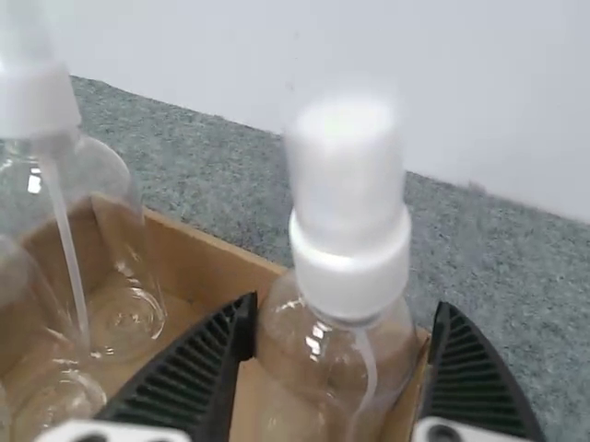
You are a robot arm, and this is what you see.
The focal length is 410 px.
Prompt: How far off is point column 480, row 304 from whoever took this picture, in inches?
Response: Roughly 9.2 inches.

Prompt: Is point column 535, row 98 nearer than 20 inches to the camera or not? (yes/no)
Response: Yes.

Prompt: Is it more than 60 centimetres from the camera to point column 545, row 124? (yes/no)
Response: No.

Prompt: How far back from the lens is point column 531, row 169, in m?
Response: Depth: 0.283 metres.

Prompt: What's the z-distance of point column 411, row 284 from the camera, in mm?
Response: It's roughly 239 millimetres from the lens.

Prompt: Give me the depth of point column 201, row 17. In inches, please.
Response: About 11.3 inches from the camera.

